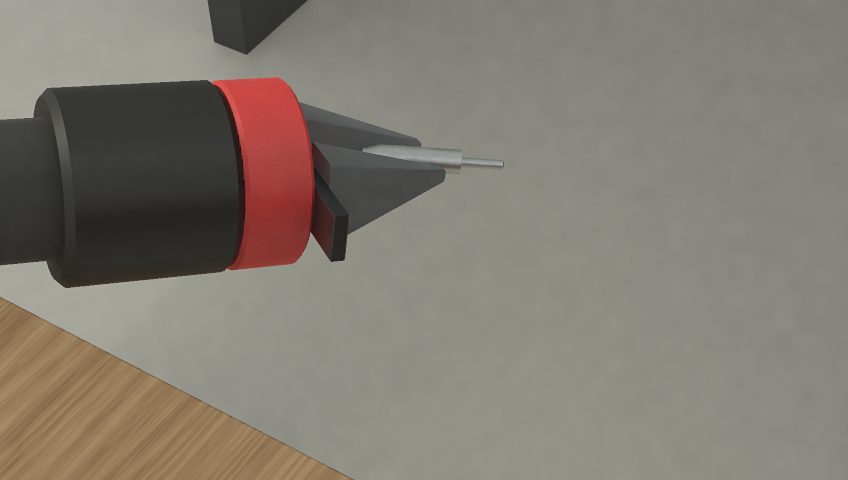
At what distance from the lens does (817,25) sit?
8.904ft

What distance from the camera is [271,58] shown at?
2685 millimetres

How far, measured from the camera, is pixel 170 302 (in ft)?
7.447

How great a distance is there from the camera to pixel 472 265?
2.309m

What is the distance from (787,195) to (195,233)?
199.4cm

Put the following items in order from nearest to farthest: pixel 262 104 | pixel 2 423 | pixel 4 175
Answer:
pixel 4 175 → pixel 262 104 → pixel 2 423

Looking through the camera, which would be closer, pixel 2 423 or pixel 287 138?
pixel 287 138

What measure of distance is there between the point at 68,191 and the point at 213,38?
88.55 inches

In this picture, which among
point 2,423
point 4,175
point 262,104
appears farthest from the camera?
point 2,423

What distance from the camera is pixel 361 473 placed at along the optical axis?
2037mm

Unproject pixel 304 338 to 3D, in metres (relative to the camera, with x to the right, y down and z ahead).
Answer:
(-0.179, 0.148, 2.212)

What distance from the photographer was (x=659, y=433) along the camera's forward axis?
2073mm

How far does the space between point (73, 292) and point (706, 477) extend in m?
0.999

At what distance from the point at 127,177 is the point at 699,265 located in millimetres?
1865

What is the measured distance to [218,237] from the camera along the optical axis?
20.93 inches

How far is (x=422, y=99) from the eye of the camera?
2.594 meters

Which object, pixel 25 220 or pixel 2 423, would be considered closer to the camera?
pixel 25 220

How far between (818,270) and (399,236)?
0.656 meters

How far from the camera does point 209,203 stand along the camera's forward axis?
1.719ft

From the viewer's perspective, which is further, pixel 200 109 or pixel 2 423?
pixel 2 423

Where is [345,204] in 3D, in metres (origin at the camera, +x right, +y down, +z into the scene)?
(-0.029, -0.013, 0.553)

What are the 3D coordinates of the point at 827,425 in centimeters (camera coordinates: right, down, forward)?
(56.8, 26.1, 207.6)

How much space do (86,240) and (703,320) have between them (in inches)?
70.61
